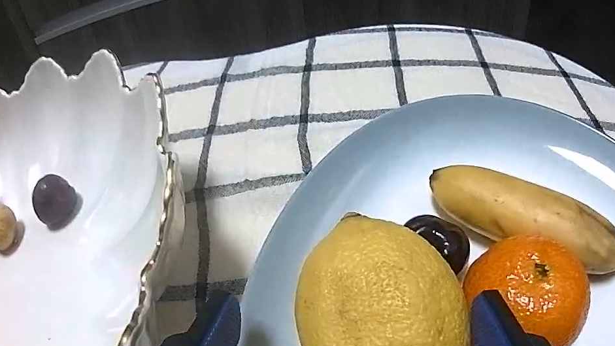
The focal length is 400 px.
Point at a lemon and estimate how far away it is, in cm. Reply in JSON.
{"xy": [379, 303], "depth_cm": 10.4}
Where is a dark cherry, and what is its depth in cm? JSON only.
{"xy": [441, 233], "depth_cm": 15.0}
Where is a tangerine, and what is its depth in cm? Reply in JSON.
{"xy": [539, 277], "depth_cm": 11.9}
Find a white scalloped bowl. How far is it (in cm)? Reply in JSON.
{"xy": [59, 312], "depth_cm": 15.3}
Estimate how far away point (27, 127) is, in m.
0.202
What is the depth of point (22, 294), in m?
0.159
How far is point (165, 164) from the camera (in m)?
0.124
